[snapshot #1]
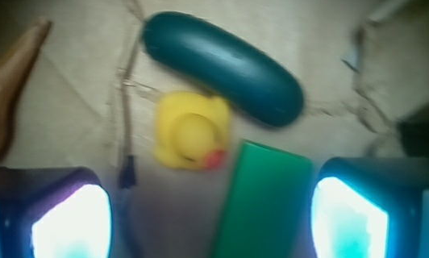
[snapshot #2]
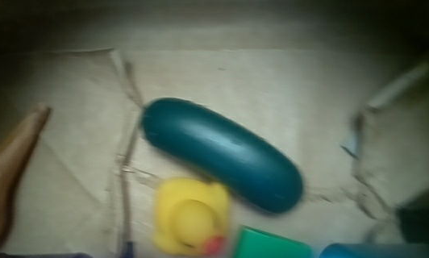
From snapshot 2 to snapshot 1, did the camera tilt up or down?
down
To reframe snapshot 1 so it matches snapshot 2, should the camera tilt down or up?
up
